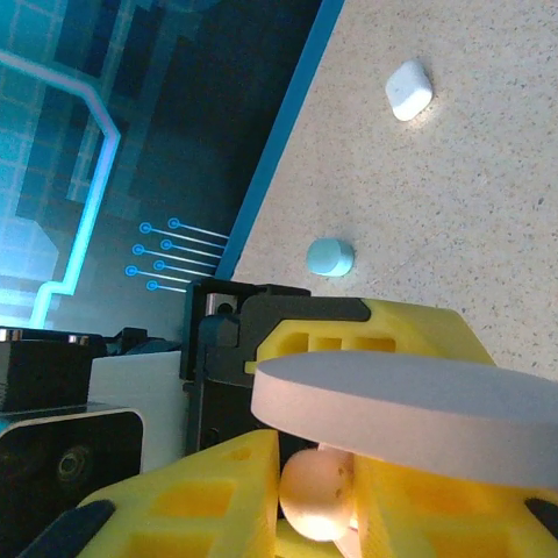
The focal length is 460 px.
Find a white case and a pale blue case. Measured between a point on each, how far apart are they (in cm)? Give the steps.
White case: at (408, 90), depth: about 45.3 cm
Pale blue case: at (330, 257), depth: about 49.5 cm
Gap in the image plane: about 18.2 cm
Depth gap = 49.5 - 45.3 = 4.2 cm
Distance = sqrt(gap in the image plane^2 + depth gap^2) = sqrt(18.2^2 + 4.2^2) = 18.7 cm
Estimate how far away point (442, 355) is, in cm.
10.0
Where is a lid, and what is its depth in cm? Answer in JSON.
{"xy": [436, 413], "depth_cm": 5.8}
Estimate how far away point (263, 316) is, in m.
0.125
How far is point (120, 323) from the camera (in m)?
0.735
